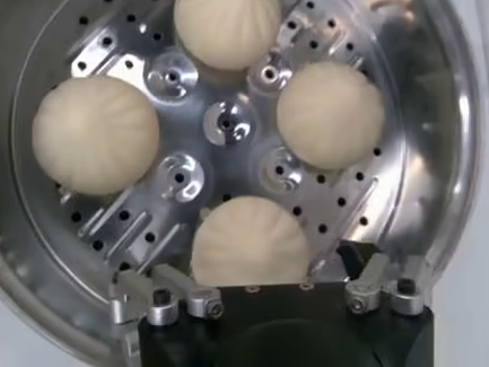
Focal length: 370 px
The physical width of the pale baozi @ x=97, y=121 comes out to 0.070 m.
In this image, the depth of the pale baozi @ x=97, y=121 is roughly 0.204 m.
